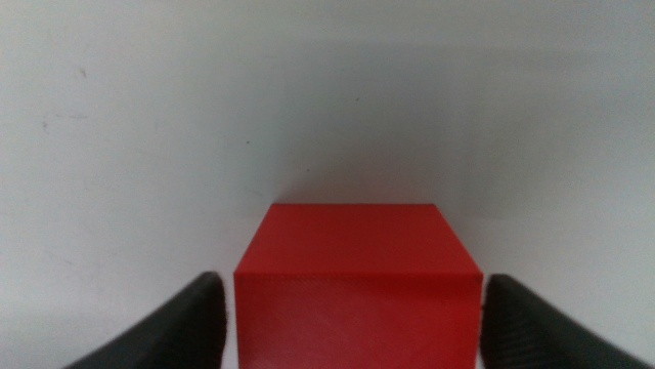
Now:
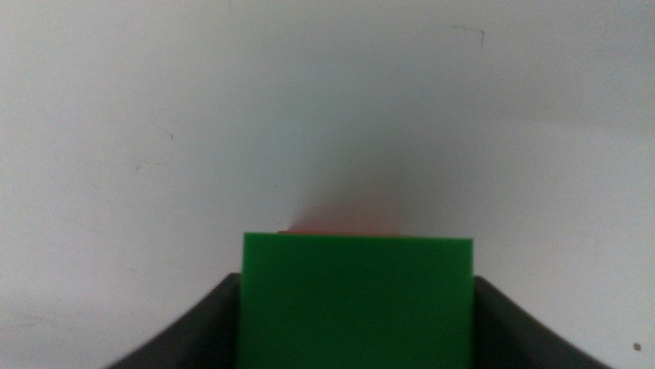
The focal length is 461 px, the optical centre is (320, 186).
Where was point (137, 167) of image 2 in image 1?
[45, 123]
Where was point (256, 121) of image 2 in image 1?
[208, 40]
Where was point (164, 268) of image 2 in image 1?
[109, 259]
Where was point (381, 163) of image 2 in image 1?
[406, 97]
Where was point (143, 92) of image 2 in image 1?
[30, 3]
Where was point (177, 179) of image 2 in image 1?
[104, 138]
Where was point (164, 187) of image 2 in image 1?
[87, 150]
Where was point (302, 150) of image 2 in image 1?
[283, 83]
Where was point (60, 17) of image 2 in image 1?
out of view
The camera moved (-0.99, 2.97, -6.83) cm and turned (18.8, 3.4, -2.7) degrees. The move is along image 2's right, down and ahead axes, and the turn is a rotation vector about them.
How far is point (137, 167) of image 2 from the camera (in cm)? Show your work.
In image 1: (45, 123)
Lens distortion: small
With the camera's turn undone = (45, 123) rotated by (-18.8, -3.4, 2.7) degrees = (5, 262)
Disparity in x = 5 − 137 = -132 px
Pixels from centre = 5 − 320 = -315 px
Depth = (focal length × move right − pixels from centre × move ahead) ÷ disparity = (461 × (-0.99) − (-315) × (-6.83)) ÷ (-132) = (-456.39 − 2151.45) ÷ (-132) = -2607.84 ÷ (-132) = 19.8 cm
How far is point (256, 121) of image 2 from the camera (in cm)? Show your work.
In image 1: (208, 40)
Lens distortion: small
With the camera's turn undone = (208, 40) rotated by (-18.8, -3.4, 2.7) degrees = (188, 189)
Disparity in x = 188 − 256 = -68 px
Pixels from centre = 188 − 320 = -132 px
Depth = (focal length × move right − pixels from centre × move ahead) ÷ disparity = (461 × (-0.99) − (-132) × (-6.83)) ÷ (-68) = (-456.39 − 901.56) ÷ (-68) = -1357.95 ÷ (-68) = 20.0 cm
